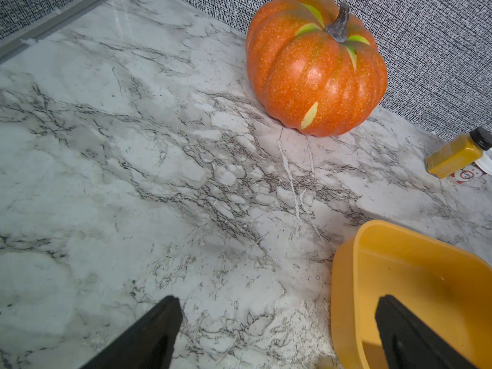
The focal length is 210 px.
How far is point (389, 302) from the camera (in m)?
0.084
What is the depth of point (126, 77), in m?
0.286
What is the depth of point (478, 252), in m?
0.376
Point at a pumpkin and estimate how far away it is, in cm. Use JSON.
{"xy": [316, 64], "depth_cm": 25.3}
